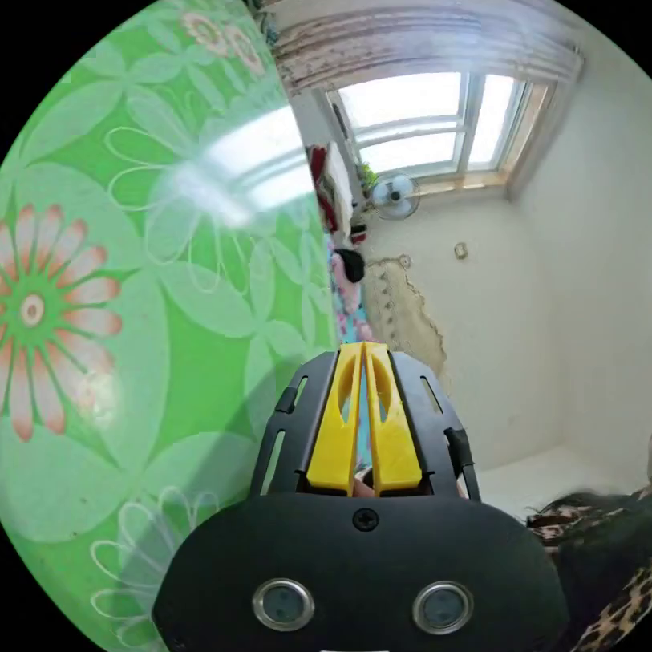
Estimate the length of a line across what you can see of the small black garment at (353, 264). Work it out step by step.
Real span ≈ 26.7 cm
Endpoints: (346, 249), (360, 280)
Span in the image = √((360 - 346)² + (280 - 249)²) = 34 px
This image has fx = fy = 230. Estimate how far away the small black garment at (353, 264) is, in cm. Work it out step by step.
Distance from the camera = focal length · real span / span in the image = 230 · 26.7 / 34 = 180.6 cm
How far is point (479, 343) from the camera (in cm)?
258.7
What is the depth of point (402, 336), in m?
2.414
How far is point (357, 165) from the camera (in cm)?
201.4
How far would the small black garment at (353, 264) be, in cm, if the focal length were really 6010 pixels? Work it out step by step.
Distance from the camera = focal length · real span / span in the image = 6010 · 26.7 / 34 = 4719.6 cm
